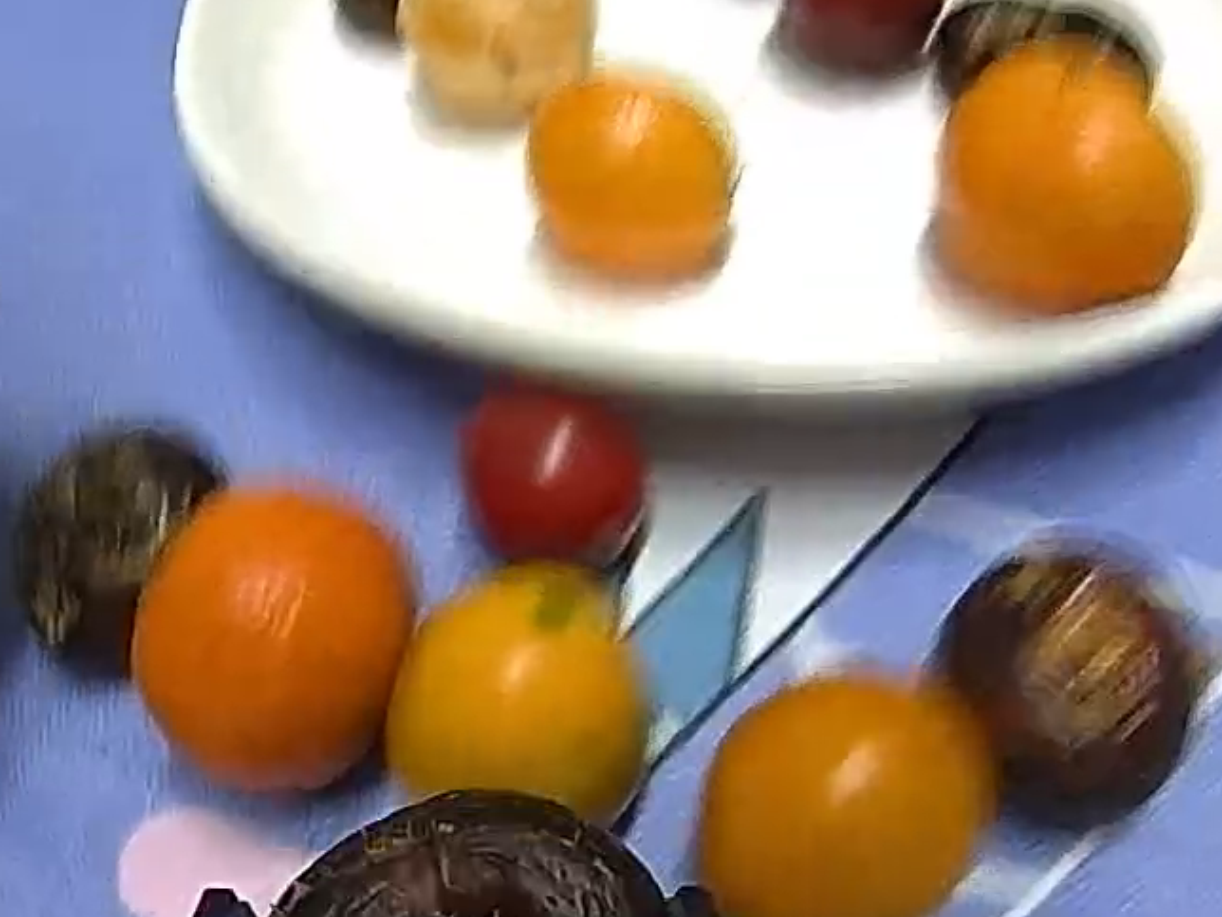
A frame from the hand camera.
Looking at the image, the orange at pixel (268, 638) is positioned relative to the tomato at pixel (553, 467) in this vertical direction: down.
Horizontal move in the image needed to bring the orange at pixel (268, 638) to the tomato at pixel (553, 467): right.
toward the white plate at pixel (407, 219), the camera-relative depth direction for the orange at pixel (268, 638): farther
